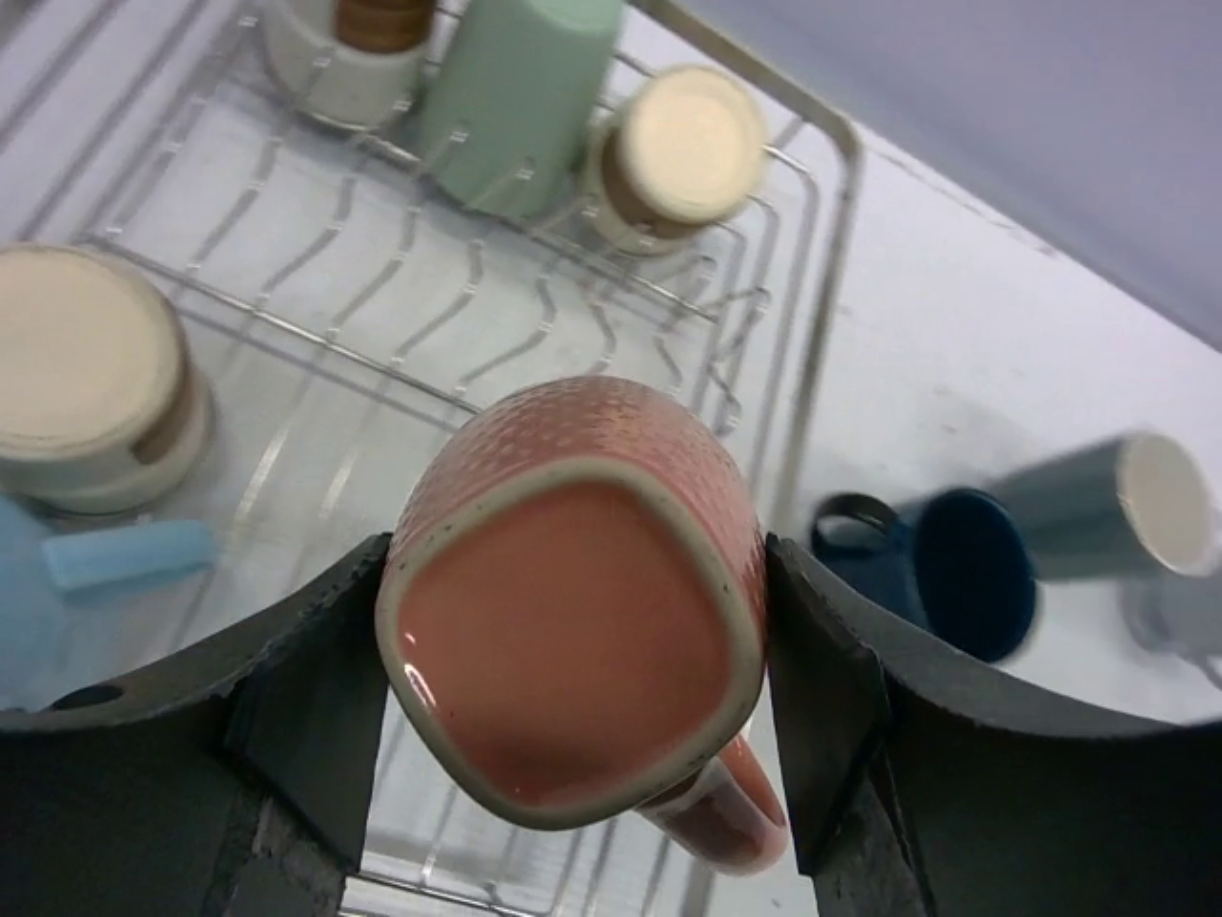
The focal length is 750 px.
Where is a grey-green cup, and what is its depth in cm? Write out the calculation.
Pixel: (516, 86)
Endpoints: (440, 70), (589, 117)
Size in pixels = sqrt((589 - 440)^2 + (117 - 70)^2) = 156 px
Physical size: about 6.6 cm
Depth = focal length * physical size / size in pixels = 750 * 6.6 / 156 = 31.7 cm
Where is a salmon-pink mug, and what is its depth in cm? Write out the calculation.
Pixel: (569, 600)
Endpoints: (380, 649), (762, 616)
Size in pixels = sqrt((762 - 380)^2 + (649 - 616)^2) = 383 px
Physical size: about 5.5 cm
Depth = focal length * physical size / size in pixels = 750 * 5.5 / 383 = 10.8 cm
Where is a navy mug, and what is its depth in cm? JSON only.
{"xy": [944, 562], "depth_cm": 42.5}
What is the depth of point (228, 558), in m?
0.309
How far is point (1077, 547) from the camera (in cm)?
41.5
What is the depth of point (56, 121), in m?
0.321
